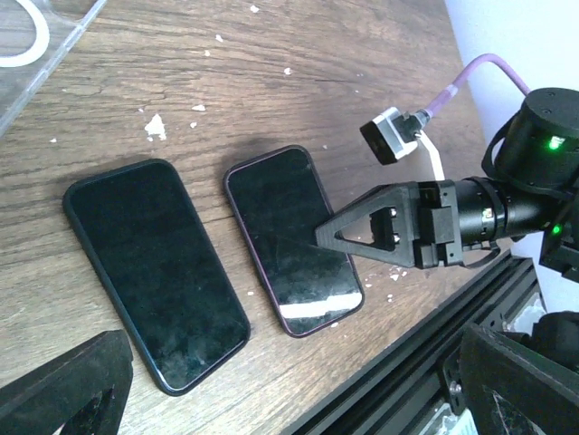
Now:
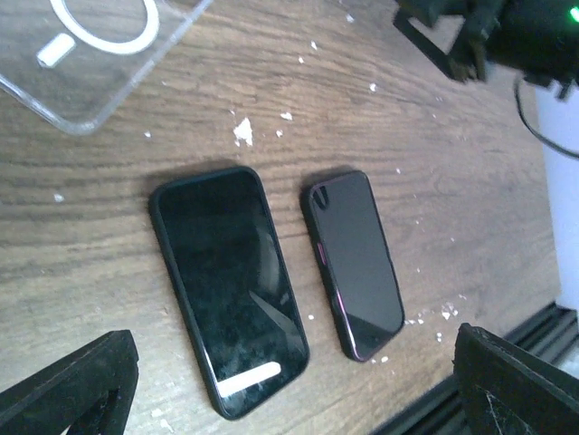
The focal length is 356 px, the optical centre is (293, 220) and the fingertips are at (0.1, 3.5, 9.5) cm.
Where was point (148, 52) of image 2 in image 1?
[40, 62]
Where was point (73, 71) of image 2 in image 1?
out of view
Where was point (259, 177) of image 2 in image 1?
[174, 167]
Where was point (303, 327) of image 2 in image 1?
[241, 303]
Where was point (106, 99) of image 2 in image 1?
[2, 111]
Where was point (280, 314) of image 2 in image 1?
[213, 293]
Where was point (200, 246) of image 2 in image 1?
[120, 238]
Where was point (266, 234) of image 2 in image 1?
[188, 220]
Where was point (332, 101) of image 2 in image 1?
[246, 89]
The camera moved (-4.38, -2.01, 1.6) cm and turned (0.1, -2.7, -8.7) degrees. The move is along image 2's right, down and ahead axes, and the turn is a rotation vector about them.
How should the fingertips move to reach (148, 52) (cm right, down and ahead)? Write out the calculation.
In image 1: (40, 62)
Lens distortion: small
Corrected for the turn = (40, 62) rotated by (-0.1, 2.7, 8.7) degrees = (90, 33)
Shift in x = 90 - 148 = -58 px
Pixels from centre = 90 - 293 = -203 px
Depth = (focal length × move right - pixels from centre × move ahead) / shift = (356 × (-4.38) - (-203) × 1.6) / (-58) = (-1559.28 - (-324.8)) / (-58) = -1234.48 / (-58) = 21.3 cm
Right of the camera = (x - centre x) × depth / focal length = (148 - 293) × 21.3 / 356 = -8.7 cm
Down from the camera = (y - centre y) × depth / focal length = (52 - 220) × 21.3 / 356 = -10.1 cm
From the fingertips = (right, down, depth) - fingertips = (-8.7, -10.1, 21.3) - (0.1, 3.5, 9.5) = (-8.8, -13.6, 11.8) cm
If I closed now, would that point be between the fingertips? no
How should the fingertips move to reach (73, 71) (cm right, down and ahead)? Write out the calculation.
In image 1: out of view, so can't triangulate
Estimated depth ≈ 18.8 cm
Right of the camera ≈ -11.8 cm
Down from the camera ≈ -8.0 cm
From the fingertips = (right, down, depth) - fingertips = (-11.8, -8.0, 18.8) - (0.1, 3.5, 9.5) = (-11.9, -11.5, 9.3) cm
If I closed now, would that point be between the fingertips? no
